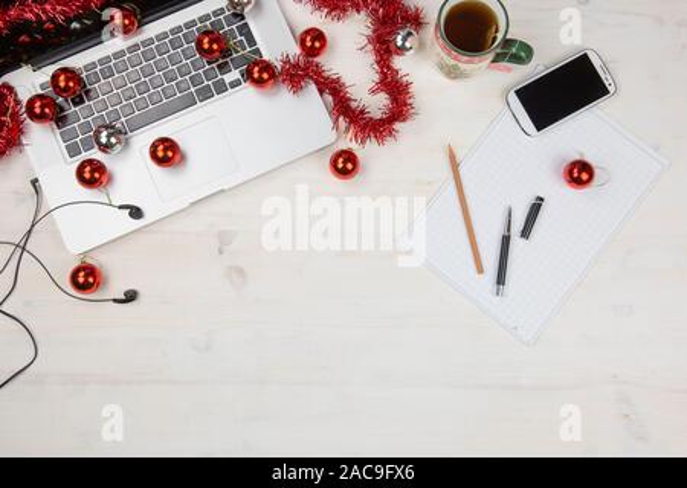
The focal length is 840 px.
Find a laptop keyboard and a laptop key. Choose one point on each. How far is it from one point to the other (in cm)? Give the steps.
Laptop keyboard: pixel (154, 80), depth ≈ 107.6 cm
Laptop key: pixel (161, 112), depth ≈ 107.8 cm
Offset across the image ≈ 4.2 cm
Depth offset = 107.8 - 107.6 = 0.2 cm
Straight-line distance = sqrt(offset across the image^2 + depth offset^2) = sqrt(4.2^2 + 0.2^2) = 4.2 cm
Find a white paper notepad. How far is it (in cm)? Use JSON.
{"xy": [556, 223], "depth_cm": 109.1}
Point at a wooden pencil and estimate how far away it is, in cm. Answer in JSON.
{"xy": [466, 211], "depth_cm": 108.7}
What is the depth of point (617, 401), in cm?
108.3
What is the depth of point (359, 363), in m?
1.082
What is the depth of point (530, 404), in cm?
108.3
